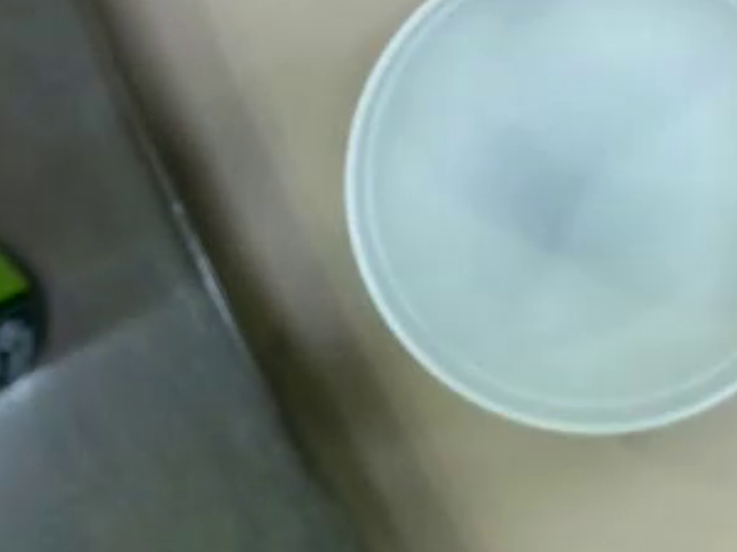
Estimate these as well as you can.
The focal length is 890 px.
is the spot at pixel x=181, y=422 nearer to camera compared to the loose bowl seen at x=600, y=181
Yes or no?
No

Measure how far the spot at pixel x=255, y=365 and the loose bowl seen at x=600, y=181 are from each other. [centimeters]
11.1 centimeters

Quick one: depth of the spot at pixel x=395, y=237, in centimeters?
21.1 centimeters

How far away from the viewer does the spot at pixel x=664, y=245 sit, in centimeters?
23.2 centimeters

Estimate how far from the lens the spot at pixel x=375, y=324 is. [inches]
10.0 inches

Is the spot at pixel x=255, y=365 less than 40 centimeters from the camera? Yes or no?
Yes

